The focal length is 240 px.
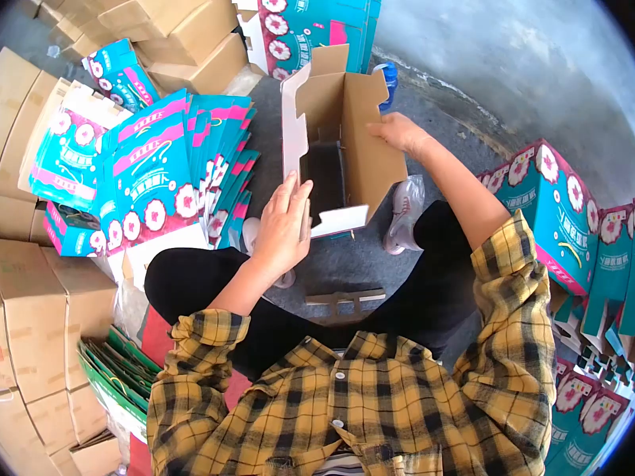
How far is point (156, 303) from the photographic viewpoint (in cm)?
32.6

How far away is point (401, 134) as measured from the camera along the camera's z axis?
302mm

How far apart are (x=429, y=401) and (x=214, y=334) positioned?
274mm

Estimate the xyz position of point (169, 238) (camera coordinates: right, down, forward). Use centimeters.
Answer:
(-42.1, 0.1, 60.1)

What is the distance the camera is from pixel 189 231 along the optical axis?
0.593m

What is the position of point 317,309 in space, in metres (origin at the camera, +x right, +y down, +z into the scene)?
(0.002, 0.227, 0.749)

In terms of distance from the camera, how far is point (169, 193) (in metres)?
0.592

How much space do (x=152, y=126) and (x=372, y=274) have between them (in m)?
0.867

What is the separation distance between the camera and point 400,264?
760mm

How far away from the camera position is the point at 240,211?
0.752 metres

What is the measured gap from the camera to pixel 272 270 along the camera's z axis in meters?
0.327

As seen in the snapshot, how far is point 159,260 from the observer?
35.1cm

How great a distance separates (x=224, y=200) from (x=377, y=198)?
516 millimetres

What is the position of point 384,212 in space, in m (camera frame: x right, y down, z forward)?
(0.214, -0.080, 0.760)

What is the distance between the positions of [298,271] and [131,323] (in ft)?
2.730

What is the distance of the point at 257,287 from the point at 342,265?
1.475 feet

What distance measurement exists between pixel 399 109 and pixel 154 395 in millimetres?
1044

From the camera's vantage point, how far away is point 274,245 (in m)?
0.328
